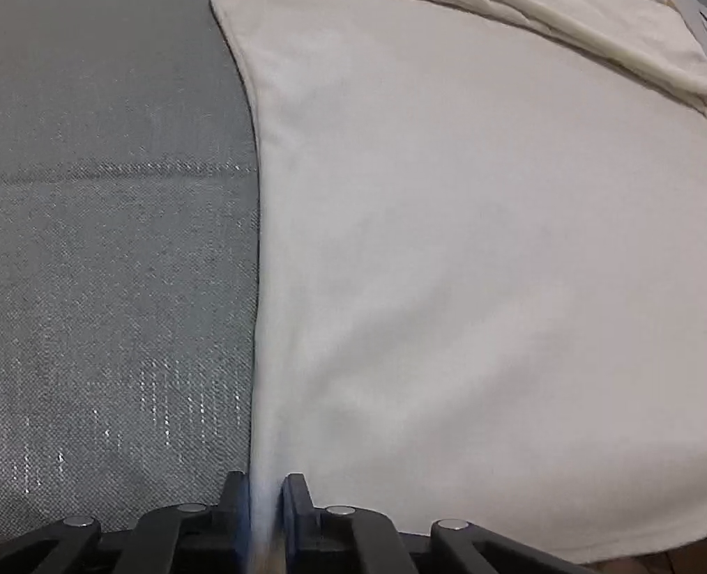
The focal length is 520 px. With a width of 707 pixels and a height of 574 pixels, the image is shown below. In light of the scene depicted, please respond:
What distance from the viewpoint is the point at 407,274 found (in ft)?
0.697

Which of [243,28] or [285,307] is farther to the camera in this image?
[243,28]

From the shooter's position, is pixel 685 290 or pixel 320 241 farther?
pixel 685 290

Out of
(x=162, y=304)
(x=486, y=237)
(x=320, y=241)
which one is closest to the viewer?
(x=162, y=304)

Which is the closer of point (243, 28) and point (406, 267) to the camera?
point (406, 267)

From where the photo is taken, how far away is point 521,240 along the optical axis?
0.242 m

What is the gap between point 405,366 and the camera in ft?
0.640

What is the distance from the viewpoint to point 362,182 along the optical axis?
22.6cm

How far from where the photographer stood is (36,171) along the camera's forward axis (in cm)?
18.5

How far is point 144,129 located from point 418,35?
17.7 cm

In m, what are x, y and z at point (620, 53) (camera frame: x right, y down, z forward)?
(0.229, -0.201, 0.364)

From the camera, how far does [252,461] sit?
0.157 m

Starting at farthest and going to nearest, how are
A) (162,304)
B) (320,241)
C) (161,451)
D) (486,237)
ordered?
(486,237), (320,241), (162,304), (161,451)

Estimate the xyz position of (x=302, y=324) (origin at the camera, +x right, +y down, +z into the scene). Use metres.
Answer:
(-0.018, 0.014, 0.189)

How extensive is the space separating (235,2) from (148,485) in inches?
10.08

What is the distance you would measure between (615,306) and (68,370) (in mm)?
253

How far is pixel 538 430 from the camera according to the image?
0.203 meters

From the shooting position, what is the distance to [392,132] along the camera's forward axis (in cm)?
24.6

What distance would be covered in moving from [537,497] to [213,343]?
0.141 meters

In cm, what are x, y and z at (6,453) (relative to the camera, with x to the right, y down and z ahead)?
(-11.5, 5.3, 13.8)

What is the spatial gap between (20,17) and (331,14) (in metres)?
0.178

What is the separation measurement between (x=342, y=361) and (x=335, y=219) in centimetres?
6.1

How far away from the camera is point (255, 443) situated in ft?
0.527
